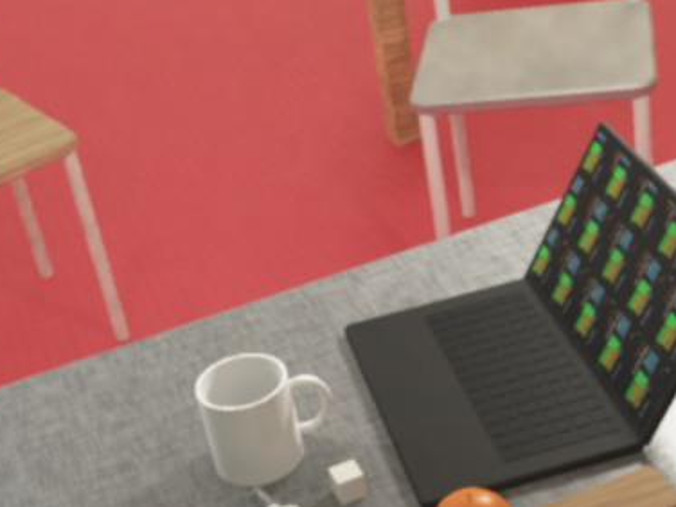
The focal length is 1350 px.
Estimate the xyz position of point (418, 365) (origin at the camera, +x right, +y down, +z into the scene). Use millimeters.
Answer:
(82, 115, 1372)

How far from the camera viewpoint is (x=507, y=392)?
1.310 meters

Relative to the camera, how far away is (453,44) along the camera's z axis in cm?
263.3

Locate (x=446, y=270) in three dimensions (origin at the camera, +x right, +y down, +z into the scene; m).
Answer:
(0.125, 0.020, 1.544)

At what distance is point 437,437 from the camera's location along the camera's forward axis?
1.268 m

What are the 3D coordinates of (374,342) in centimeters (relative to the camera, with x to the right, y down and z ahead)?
(3.9, 9.4, 142.1)

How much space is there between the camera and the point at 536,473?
3.951 ft

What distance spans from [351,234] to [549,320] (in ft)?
5.268

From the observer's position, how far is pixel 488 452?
1238 millimetres

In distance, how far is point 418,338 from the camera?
141.4 cm

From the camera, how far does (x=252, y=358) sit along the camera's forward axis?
1.296 meters

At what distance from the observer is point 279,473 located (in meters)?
1.269

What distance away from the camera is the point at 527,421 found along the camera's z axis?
49.82 inches
